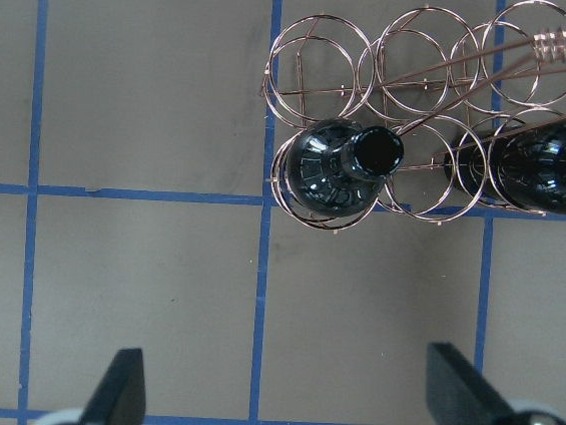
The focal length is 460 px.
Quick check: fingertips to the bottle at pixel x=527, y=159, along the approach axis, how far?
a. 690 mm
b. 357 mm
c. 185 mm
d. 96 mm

c. 185 mm

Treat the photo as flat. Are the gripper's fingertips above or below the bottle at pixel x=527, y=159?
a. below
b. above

a. below

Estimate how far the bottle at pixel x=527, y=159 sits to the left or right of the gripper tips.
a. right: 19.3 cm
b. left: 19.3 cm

a. right: 19.3 cm

